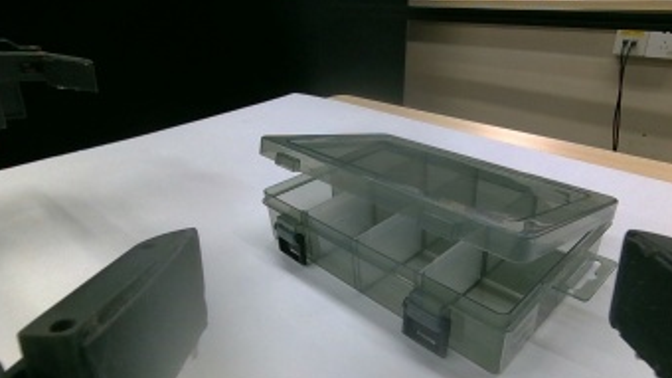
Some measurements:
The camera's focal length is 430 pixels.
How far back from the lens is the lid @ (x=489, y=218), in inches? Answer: 7.6 in
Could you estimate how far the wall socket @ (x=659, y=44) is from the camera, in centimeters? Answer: 121.7 cm
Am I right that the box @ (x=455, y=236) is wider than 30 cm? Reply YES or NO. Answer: NO
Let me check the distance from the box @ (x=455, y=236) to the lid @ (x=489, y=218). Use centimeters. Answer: 1.7 cm
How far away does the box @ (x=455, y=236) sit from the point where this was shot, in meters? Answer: 0.196 m
